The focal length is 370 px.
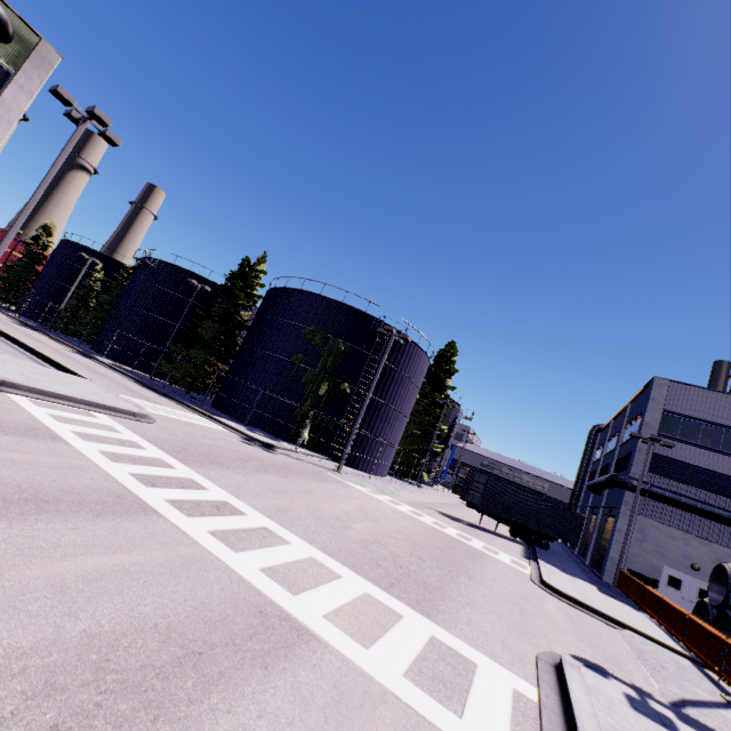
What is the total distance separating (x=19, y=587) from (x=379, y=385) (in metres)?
27.7

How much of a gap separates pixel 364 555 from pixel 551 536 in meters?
25.2

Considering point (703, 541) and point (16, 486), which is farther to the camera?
point (703, 541)

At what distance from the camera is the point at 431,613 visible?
751cm

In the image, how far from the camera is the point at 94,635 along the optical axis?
140 inches

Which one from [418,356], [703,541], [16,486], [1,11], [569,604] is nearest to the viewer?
[16,486]

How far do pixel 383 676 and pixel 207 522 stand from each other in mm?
4387

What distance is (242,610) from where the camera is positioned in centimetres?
496

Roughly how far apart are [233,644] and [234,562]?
2.09 metres

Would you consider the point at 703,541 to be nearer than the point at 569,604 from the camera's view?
No

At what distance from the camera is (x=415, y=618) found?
6.98 meters

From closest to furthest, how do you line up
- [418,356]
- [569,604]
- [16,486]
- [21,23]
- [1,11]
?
[16,486]
[569,604]
[1,11]
[21,23]
[418,356]

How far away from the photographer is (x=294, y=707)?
3709mm

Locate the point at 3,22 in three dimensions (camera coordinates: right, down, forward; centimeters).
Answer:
(-1684, -1599, 1703)

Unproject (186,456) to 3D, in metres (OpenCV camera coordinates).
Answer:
(-5.86, 2.98, 11.98)

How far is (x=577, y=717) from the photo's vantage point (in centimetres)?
521

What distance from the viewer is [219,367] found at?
36.3 metres

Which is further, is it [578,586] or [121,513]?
[578,586]

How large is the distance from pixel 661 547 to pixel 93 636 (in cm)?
3178

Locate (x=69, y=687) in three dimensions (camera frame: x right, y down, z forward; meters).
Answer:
(-2.41, 2.62, 2.97)

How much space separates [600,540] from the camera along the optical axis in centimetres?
3084

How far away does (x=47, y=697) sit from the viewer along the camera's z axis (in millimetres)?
2826

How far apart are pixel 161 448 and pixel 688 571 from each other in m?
31.3
